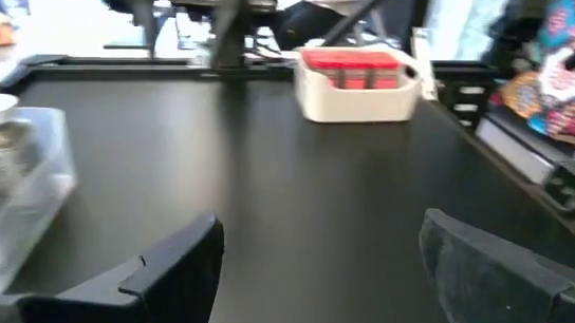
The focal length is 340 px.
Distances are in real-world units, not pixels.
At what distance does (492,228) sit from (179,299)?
37.4 cm

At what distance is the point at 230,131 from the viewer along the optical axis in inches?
19.98

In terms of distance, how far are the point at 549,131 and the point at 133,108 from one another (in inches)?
111.86

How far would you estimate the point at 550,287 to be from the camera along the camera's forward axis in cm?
5.9

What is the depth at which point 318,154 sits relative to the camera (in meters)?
0.463

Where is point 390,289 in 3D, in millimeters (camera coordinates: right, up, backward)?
(87, -109, -287)

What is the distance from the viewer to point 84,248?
0.308 metres

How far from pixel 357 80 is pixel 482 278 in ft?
1.673

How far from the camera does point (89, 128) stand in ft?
1.629

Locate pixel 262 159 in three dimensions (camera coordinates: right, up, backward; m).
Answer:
(-0.032, 0.002, -0.447)

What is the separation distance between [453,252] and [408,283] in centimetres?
23.1

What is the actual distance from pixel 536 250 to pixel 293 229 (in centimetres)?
24.2

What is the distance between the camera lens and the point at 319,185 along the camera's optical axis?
40.5cm

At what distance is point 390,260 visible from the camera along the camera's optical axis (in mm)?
314

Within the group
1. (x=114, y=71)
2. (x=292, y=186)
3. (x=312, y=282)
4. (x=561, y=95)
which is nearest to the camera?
(x=312, y=282)

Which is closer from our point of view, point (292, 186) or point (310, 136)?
point (292, 186)

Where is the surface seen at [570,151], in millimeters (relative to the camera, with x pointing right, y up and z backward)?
(1860, 66, -2219)

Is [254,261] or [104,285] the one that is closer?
[104,285]

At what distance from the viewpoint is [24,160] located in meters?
0.317

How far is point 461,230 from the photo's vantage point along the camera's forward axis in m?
0.087

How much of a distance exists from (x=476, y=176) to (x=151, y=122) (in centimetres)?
46.2

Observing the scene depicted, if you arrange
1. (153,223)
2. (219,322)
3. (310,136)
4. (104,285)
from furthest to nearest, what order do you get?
(310,136), (153,223), (219,322), (104,285)

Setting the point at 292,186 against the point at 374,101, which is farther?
the point at 374,101
